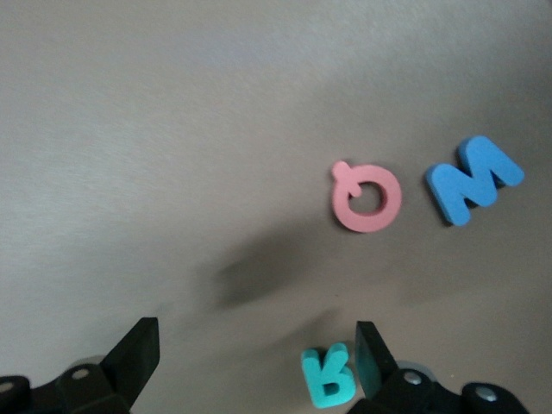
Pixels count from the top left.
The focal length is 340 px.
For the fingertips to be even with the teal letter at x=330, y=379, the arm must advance 0.4 inches.
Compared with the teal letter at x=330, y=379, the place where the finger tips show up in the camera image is higher.
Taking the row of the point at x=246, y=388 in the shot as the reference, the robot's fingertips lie above it.
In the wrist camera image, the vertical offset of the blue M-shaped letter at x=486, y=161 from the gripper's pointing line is 3.4 inches up.
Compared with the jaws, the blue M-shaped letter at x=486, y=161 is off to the right.
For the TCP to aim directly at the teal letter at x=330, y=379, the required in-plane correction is 1.5 inches right and 1.2 inches down.
